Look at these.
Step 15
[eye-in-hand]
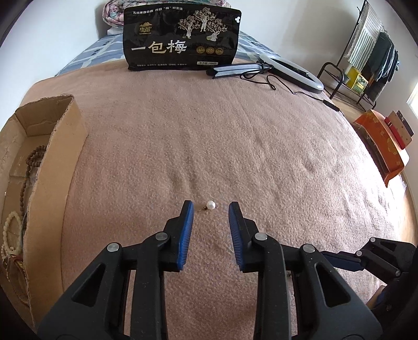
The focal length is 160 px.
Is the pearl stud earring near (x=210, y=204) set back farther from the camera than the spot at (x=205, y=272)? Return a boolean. true
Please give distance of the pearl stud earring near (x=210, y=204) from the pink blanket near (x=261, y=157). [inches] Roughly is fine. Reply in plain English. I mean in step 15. 4 in
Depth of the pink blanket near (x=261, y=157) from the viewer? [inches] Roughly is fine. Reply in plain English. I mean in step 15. 8 in.
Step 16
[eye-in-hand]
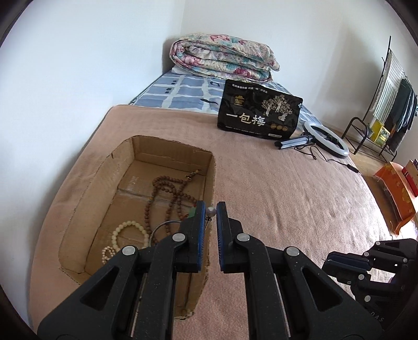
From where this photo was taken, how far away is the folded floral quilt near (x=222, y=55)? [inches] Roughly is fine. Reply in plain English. About 34 in.
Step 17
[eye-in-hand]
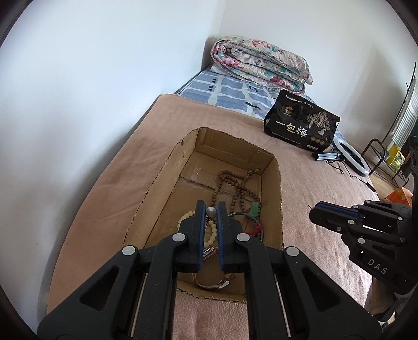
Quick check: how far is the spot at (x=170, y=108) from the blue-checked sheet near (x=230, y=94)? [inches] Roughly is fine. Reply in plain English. Approximately 14 in.
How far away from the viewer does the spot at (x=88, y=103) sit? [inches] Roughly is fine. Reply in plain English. The camera is 8 in from the spot at (x=88, y=103).
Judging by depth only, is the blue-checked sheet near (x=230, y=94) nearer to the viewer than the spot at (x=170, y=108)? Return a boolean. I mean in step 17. false
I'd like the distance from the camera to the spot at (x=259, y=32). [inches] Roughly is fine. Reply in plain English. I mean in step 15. Looks like 44 in.
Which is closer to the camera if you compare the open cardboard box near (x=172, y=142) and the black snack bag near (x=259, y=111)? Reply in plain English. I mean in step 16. The open cardboard box, I think.
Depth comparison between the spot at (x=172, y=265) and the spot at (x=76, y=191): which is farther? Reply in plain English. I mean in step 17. The spot at (x=76, y=191) is farther.
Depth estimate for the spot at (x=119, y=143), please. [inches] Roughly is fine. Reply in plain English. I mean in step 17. Close to 13 in.
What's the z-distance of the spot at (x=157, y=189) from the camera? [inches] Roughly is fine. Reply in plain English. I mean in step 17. Somewhere near 8 in.
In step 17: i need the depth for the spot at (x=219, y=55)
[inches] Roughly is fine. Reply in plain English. 34 in.
